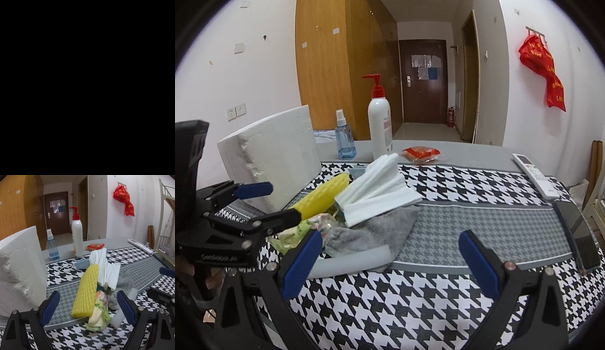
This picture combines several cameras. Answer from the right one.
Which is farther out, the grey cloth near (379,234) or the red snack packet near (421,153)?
That would be the red snack packet.
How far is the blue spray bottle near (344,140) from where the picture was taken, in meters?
About 0.39 m.
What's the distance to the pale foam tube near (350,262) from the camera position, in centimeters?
Somewhere near 16 cm.
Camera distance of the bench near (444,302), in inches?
Somewhere near 5 in.
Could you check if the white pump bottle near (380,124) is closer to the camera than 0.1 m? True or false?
False
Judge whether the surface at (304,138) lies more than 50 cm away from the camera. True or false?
False
